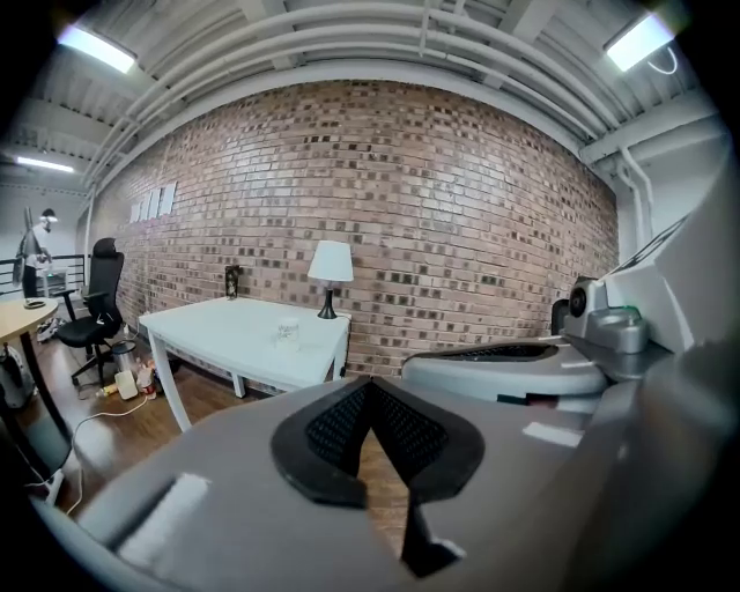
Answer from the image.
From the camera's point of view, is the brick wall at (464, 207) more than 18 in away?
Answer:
yes
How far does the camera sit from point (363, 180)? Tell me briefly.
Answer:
From the viewpoint of this photo, point (363, 180) is 34.6 in away.
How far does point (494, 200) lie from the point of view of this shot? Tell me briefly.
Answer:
Looking through the camera, point (494, 200) is about 34.4 in away.
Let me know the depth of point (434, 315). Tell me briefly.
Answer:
Seen from the camera, point (434, 315) lies at a depth of 37.9 in.
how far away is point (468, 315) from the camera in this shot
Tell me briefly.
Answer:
Point (468, 315) lies at roughly 37.9 in from the camera.
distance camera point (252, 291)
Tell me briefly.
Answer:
The distance between the lens and point (252, 291) is 38.3 in.
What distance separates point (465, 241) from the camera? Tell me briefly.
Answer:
The depth of point (465, 241) is 35.8 in.
